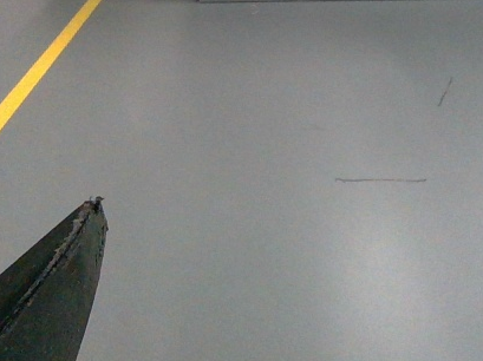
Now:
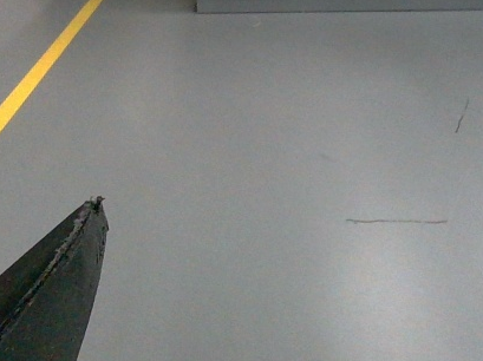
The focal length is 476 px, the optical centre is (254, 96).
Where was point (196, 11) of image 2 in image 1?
[198, 0]
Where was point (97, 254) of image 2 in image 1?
on the gripper
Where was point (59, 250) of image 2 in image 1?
on the gripper
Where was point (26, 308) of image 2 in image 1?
on the gripper
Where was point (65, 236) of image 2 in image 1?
on the gripper
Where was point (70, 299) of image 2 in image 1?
on the gripper
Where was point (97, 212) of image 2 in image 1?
on the gripper
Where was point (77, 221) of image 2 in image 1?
on the gripper
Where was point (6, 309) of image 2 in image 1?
on the gripper
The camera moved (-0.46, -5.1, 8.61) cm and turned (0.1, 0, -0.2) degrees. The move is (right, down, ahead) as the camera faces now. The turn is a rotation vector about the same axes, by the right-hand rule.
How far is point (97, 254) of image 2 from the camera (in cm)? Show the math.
Match in image 1: it moves with the camera, so can't triangulate
Estimated depth ≈ 9.5 cm
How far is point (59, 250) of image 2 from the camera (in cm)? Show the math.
Match in image 1: it moves with the camera, so can't triangulate
Estimated depth ≈ 8.1 cm
